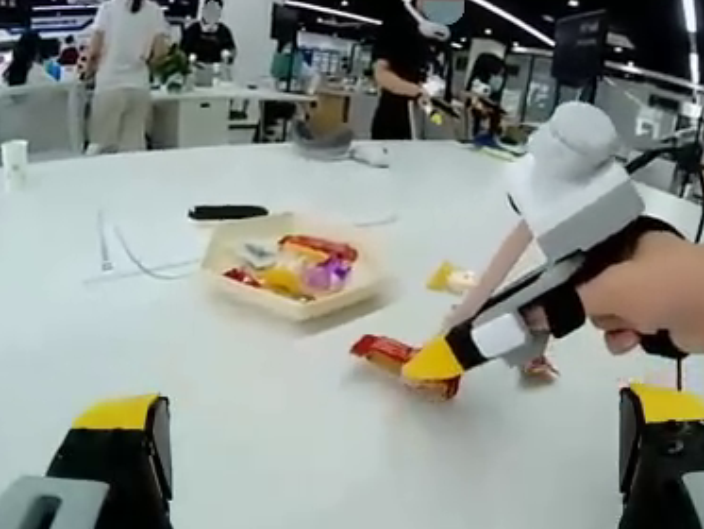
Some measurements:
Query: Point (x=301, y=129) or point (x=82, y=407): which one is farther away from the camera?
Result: Point (x=301, y=129)
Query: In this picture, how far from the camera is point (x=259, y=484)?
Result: Approx. 21.1 cm
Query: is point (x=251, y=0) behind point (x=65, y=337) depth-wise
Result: Yes
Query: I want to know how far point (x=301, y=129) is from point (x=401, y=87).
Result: Approx. 70.0 cm
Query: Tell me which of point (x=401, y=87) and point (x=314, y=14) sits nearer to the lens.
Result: Point (x=401, y=87)
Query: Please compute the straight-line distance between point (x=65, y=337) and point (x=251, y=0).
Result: Approx. 602.8 cm
